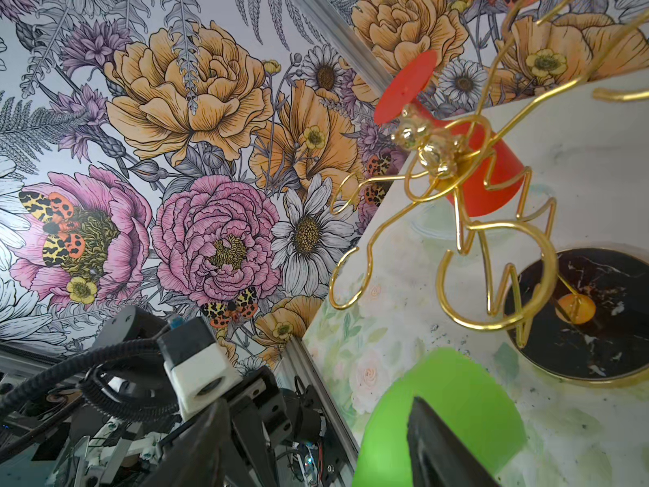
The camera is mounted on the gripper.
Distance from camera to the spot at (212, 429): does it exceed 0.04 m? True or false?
true
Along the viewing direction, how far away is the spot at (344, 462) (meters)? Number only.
0.483
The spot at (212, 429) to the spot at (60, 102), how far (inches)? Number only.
30.2
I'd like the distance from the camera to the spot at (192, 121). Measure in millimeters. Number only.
648
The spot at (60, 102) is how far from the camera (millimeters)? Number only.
556
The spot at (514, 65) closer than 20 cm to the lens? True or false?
false
